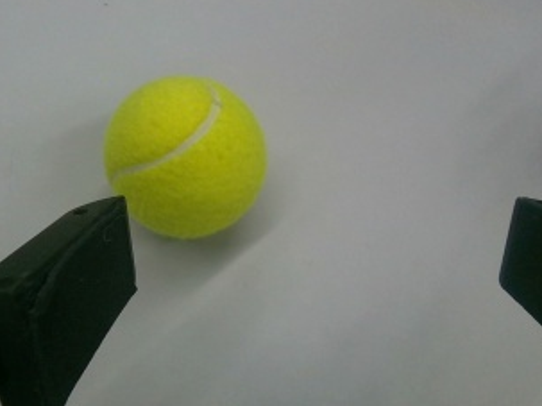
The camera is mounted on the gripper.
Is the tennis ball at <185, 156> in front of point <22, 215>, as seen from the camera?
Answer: yes
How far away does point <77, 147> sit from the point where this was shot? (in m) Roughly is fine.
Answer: Roughly 0.20 m.
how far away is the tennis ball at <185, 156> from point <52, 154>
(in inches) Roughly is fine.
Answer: Estimated: 4 in.
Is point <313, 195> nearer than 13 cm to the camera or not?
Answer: no
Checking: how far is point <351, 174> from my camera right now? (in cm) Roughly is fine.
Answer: That's 22 cm.
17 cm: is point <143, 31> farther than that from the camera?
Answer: yes
